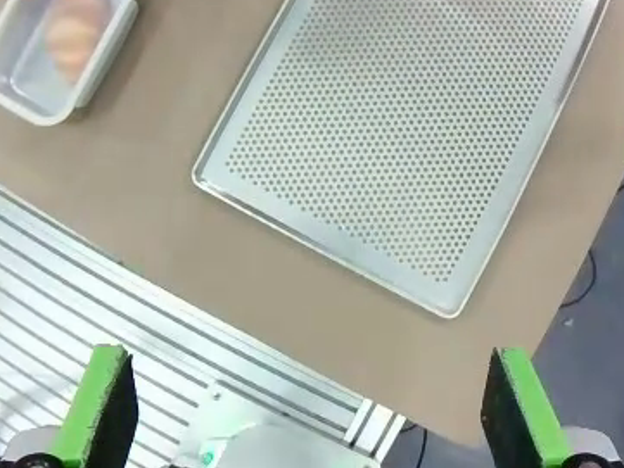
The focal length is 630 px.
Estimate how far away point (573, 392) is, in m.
1.43
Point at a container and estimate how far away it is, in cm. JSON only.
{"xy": [21, 76], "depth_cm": 65.0}
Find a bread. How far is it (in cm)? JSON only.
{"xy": [78, 11], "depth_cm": 61.8}
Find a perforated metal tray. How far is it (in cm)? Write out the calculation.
Position in the image: (382, 132)
Endpoints: (278, 16), (538, 155)
Size in the image = sqrt((538 - 278)^2 + (155 - 16)^2) = 295 px
Actual size ≈ 30.7 cm
Distance = focal length * actual size / size in the image = 630 * 30.7 / 295 = 65.6 cm
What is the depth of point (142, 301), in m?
0.78
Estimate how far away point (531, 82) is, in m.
0.63
